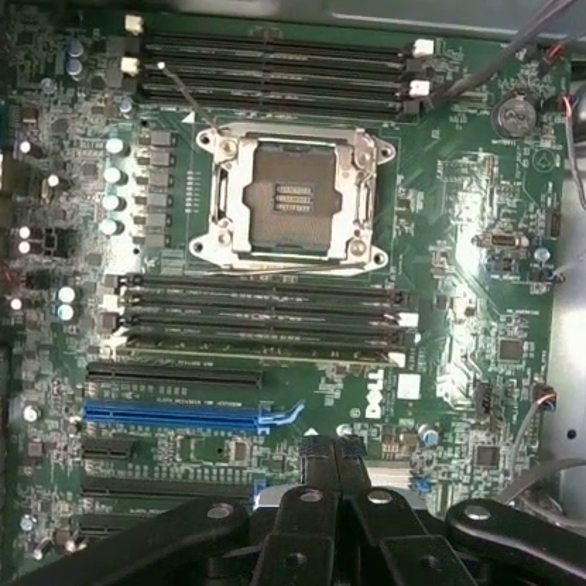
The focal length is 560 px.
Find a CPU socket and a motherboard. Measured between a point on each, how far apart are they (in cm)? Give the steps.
CPU socket: pixel (293, 192), depth ≈ 28.9 cm
Motherboard: pixel (267, 250), depth ≈ 28.9 cm
Difference across the image ≈ 3.3 cm
Depth difference = 28.9 - 28.9 = 0.0 cm
Straight-line distance = √(difference across the image² + depth difference²) = √(3.3² + 0.0²) = 3.3 cm
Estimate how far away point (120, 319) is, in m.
0.278
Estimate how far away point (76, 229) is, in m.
0.289
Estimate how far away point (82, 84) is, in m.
0.286
